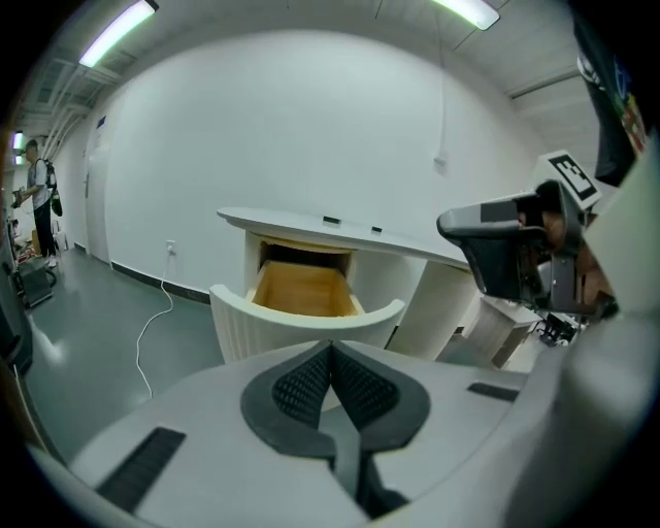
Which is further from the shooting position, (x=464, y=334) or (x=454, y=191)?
(x=464, y=334)

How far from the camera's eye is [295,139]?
2.427 ft

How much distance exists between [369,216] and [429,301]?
0.579 metres

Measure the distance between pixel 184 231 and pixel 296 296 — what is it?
106.1 cm

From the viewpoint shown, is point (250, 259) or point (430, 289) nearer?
point (250, 259)

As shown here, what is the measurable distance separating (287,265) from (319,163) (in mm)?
666

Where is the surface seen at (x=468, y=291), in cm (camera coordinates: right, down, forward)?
(61.0, 12.2, 53.6)

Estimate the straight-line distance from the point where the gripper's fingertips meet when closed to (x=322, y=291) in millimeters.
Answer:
409

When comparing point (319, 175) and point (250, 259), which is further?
point (319, 175)

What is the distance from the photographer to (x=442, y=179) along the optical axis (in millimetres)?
828

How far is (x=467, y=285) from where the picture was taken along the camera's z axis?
1.739 ft

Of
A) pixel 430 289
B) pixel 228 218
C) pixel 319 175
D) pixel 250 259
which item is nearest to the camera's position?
pixel 228 218

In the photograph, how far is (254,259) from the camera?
0.408 metres

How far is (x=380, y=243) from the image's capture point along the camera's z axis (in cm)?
34.0

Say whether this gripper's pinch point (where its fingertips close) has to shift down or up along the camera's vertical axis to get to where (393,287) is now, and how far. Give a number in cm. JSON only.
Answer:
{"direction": "down", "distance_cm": 11.1}

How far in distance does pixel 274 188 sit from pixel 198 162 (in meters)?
0.591

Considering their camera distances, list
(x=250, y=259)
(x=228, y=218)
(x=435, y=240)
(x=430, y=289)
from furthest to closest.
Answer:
(x=435, y=240) → (x=430, y=289) → (x=250, y=259) → (x=228, y=218)

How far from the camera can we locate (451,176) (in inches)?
32.24

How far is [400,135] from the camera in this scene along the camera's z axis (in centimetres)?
73.8

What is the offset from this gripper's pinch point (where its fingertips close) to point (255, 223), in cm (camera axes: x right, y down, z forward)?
(-14.1, -12.7, 15.3)

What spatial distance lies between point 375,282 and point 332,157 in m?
0.811

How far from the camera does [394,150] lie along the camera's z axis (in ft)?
2.526

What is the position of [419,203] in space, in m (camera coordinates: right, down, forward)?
(0.583, -0.384, 0.881)

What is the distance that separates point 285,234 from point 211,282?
1.095 m

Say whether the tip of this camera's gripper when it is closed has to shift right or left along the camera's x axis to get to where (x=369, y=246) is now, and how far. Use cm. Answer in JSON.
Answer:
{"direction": "right", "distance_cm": 8.4}

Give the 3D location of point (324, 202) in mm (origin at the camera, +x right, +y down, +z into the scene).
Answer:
(-24, -354, 868)

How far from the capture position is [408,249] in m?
0.376
